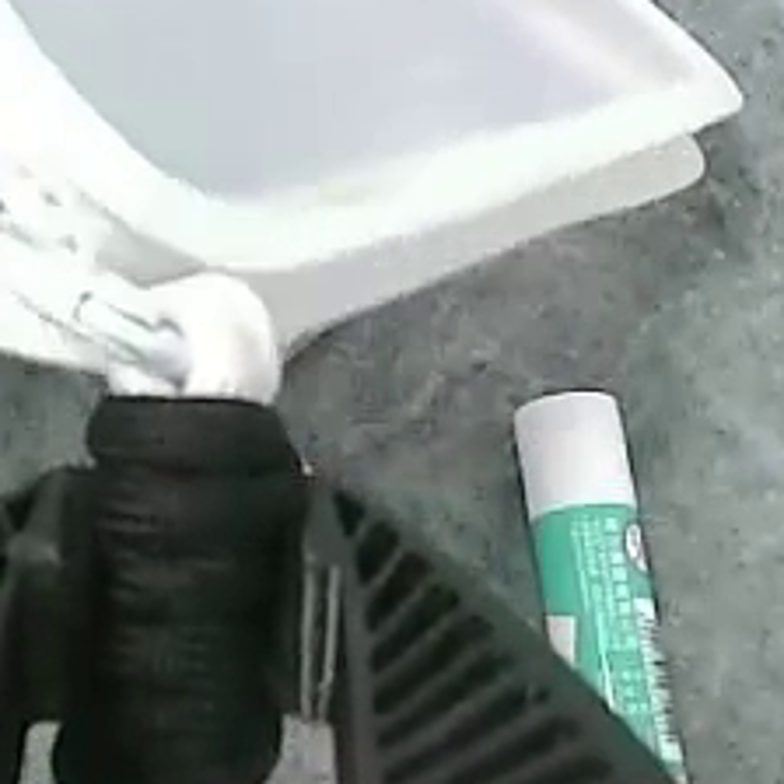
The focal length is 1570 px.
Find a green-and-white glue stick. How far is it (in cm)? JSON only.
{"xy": [610, 582], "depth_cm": 27.9}
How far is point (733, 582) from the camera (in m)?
0.302
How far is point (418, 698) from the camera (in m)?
0.105
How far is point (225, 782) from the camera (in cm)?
12.7
